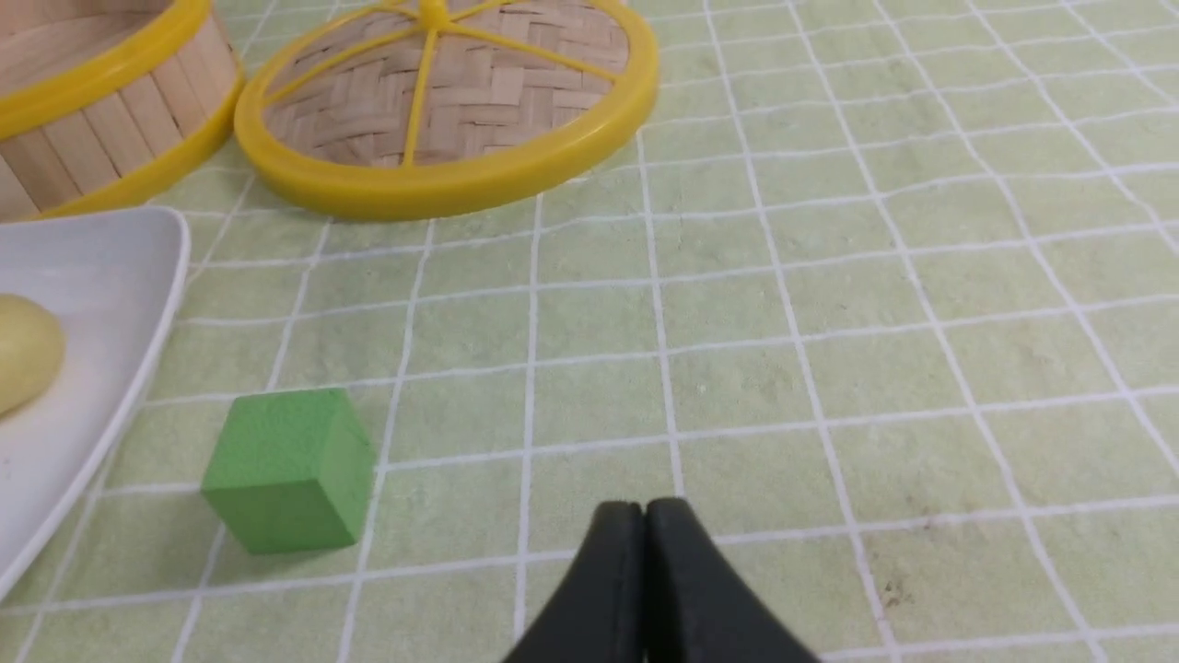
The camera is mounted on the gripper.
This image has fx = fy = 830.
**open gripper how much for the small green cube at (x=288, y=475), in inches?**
2.0

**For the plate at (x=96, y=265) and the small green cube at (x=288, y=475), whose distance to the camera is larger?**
plate

